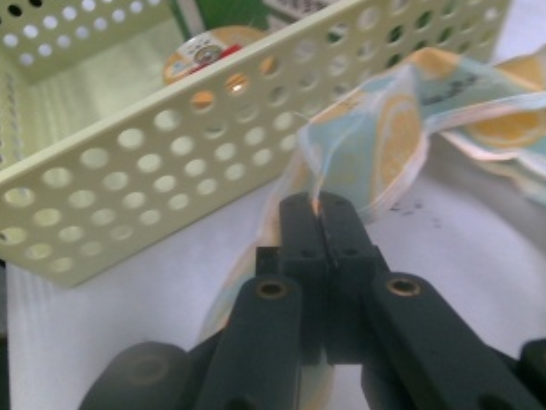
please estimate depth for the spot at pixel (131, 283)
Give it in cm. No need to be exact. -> About 19 cm from the camera.
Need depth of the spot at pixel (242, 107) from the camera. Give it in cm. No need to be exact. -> It's 16 cm away.
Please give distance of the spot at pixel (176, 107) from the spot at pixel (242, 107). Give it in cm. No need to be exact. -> 3 cm
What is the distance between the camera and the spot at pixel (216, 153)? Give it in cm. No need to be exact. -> It's roughly 17 cm from the lens.
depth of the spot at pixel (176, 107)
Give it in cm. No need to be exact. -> Estimated at 15 cm.
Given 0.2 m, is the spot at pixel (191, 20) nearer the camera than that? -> No
